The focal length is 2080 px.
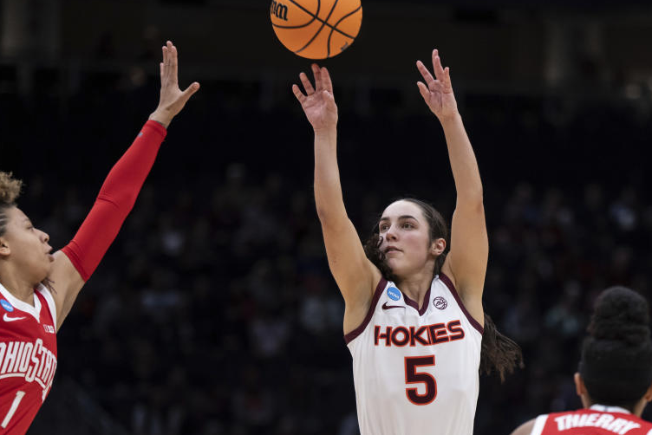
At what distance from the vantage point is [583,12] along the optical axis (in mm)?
34065

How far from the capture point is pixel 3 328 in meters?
7.51

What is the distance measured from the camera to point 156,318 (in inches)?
1030

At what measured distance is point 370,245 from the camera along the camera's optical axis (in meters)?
9.86

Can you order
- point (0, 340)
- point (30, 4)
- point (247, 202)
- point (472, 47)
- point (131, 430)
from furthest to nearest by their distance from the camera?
point (472, 47), point (30, 4), point (247, 202), point (131, 430), point (0, 340)

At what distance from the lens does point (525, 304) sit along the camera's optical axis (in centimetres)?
2771

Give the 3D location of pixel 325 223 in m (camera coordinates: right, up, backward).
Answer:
(0.00, -0.02, -8.84)

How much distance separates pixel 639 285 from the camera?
28812mm

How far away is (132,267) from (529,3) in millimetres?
9188

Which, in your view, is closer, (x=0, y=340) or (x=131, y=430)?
(x=0, y=340)

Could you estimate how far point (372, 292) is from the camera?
9178mm

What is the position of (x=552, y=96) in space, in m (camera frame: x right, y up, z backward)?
(4.12, 2.20, -37.85)

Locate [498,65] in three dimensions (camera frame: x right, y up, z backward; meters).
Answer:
(3.86, 3.39, -46.47)

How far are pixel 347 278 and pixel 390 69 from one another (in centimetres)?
3628

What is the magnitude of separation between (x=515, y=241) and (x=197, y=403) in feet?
24.4

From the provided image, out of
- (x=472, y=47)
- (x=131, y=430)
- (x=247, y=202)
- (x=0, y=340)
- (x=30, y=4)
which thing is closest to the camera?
(x=0, y=340)

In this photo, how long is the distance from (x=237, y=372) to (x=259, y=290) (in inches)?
90.0

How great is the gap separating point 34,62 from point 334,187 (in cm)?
2370

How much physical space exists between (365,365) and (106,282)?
59.8 ft

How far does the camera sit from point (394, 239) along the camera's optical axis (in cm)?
924

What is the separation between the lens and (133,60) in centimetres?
3571

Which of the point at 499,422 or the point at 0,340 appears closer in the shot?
the point at 0,340

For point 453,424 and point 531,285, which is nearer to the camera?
point 453,424
